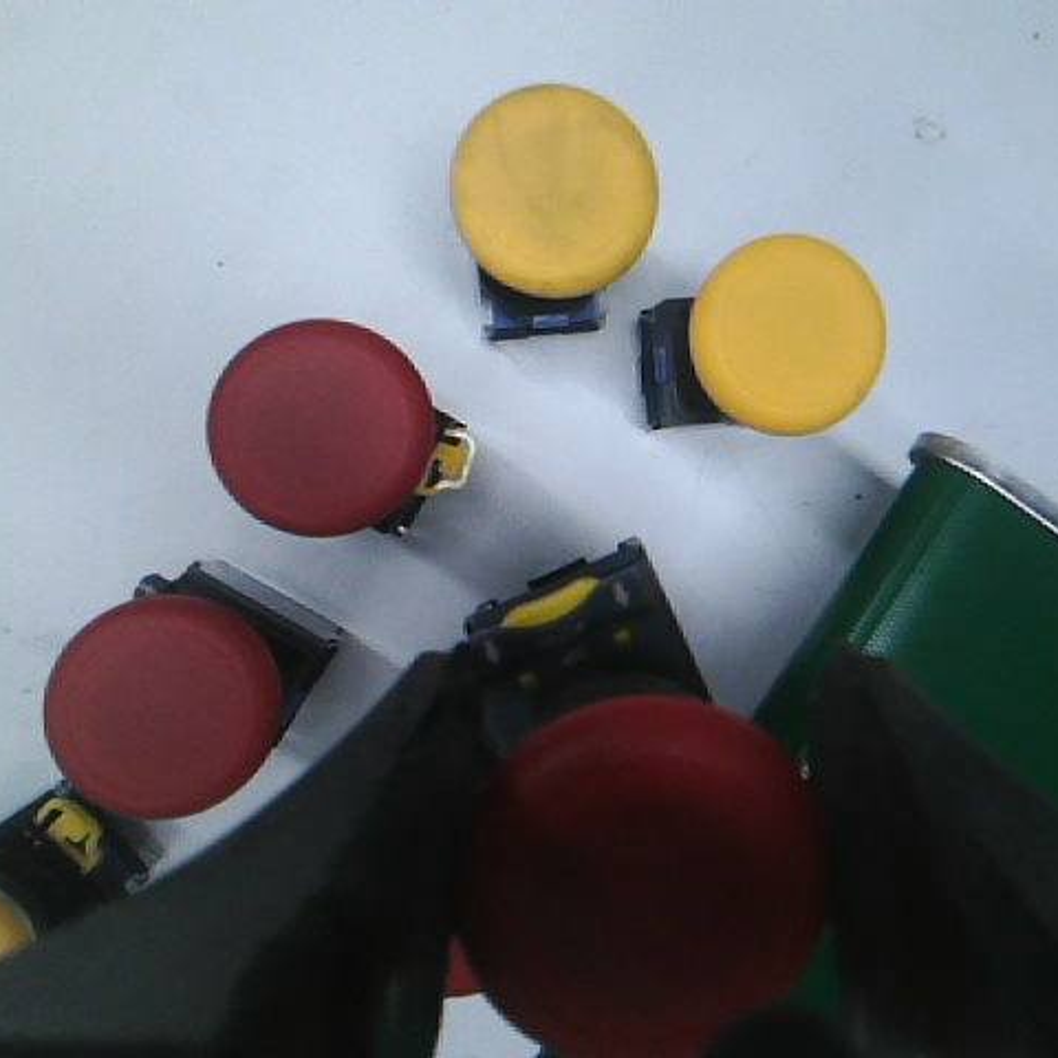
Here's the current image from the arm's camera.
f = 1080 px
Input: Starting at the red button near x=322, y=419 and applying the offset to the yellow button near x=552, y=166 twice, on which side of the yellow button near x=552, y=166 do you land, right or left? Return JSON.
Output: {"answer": "right"}
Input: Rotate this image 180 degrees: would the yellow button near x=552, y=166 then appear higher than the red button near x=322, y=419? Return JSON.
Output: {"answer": "no"}
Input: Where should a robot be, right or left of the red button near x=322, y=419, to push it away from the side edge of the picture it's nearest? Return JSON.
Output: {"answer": "left"}
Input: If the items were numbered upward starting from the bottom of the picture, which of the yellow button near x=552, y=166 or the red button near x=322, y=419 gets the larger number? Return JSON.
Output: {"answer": "the yellow button"}
